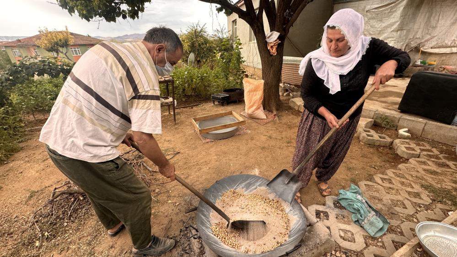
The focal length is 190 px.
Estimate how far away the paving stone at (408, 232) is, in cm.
184.6
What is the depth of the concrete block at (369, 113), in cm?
390.8
